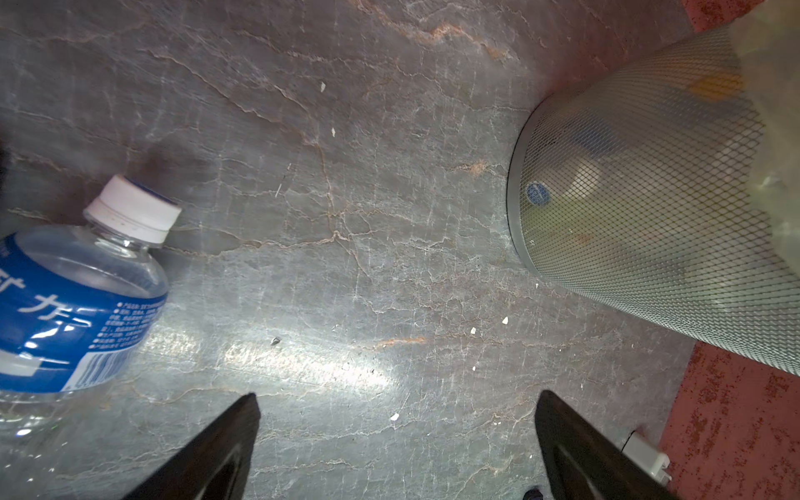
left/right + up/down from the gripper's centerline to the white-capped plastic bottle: Approximately 5.3 in to the left and 1.0 in up.
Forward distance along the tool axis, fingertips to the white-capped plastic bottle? It's 1.5 in.
